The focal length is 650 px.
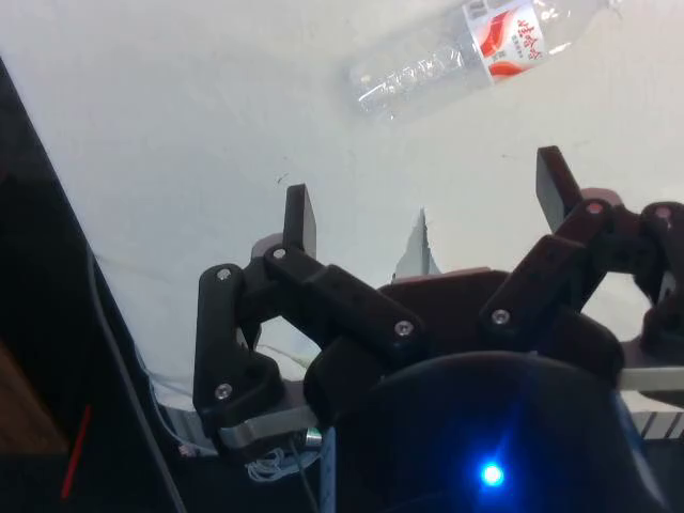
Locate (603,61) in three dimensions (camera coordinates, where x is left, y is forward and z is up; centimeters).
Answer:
(-23.1, 58.3, 18.4)

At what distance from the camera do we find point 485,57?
1.680 ft

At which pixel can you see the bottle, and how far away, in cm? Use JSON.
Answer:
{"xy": [470, 55], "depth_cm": 51.2}

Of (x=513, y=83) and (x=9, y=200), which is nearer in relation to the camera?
(x=513, y=83)

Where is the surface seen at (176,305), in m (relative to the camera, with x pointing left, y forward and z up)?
(0.207, 0.808, -0.046)

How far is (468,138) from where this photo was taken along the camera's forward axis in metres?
0.64

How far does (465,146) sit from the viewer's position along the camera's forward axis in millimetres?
645

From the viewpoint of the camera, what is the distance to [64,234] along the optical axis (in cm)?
150.0

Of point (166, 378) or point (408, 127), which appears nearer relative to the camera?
point (408, 127)

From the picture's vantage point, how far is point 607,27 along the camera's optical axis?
561 millimetres

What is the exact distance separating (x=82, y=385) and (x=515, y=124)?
3.076 feet

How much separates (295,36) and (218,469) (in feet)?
2.50

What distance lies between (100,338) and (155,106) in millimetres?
791

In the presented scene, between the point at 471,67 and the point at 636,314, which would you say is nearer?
the point at 471,67

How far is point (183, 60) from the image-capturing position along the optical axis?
1.896 feet

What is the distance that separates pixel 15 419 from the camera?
3.389ft

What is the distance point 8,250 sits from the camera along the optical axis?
4.858 feet

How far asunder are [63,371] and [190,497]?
37.1 cm
